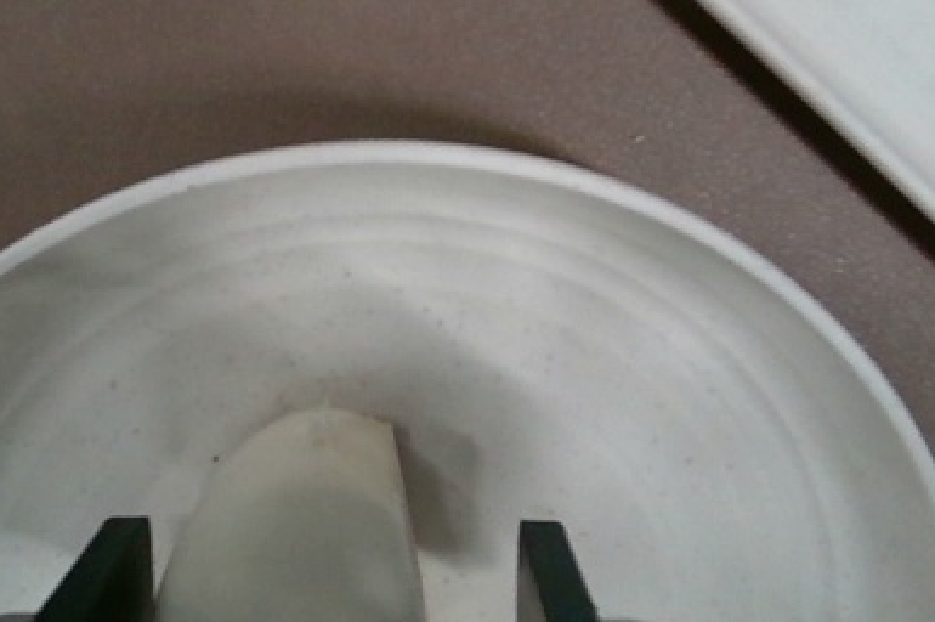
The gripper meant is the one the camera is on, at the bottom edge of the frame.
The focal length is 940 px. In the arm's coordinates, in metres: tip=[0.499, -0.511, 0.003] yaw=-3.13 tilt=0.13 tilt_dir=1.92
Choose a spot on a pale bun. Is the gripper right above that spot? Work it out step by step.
Pale bun: pixel (299, 611)
Where the gripper would land: (332, 599)
Error right in the picture ≈ -0.003 m
Error up in the picture ≈ 0.017 m
Picture right, in the arm's axes = (cos(yaw), sin(yaw)) = (cos(-3.13), sin(-3.13)) = (-1.000, -0.012)
Picture up, in the arm's axes = (-sin(yaw), cos(yaw)) = (0.012, -1.000)
Move = error right · picture right + error up · picture up = -0.003 · (-1.000, -0.012) + 0.017 · (0.012, -1.000) = (0.003, -0.017) m
Target = tip + move = (0.499, -0.511) + (0.003, -0.017) = (0.502, -0.528) m
Length of the move = √(0.003² + (-0.017)²) = 0.017 m
Lined up (within 0.02 m)? 0.017 < 0.02, so yes
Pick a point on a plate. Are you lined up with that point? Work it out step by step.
Plate: pixel (579, 309)
Where the gripper would land: (332, 599)
Error right in the picture ≈ 0.043 m
Error up in the picture ≈ 0.052 m
Picture right, in the arm's axes = (cos(yaw), sin(yaw)) = (cos(-3.13), sin(-3.13)) = (-1.000, -0.012)
Picture up, in the arm's axes = (-sin(yaw), cos(yaw)) = (0.012, -1.000)
Move = error right · picture right + error up · picture up = 0.043 · (-1.000, -0.012) + 0.052 · (0.012, -1.000) = (-0.042, -0.053) m
Target = tip + move = (0.499, -0.511) + (-0.042, -0.053) = (0.457, -0.564) m
Length of the move = √((-0.042)² + (-0.053)²) = 0.068 m
Lined up (within 0.02 m)? 0.068 ≥ 0.02, so no
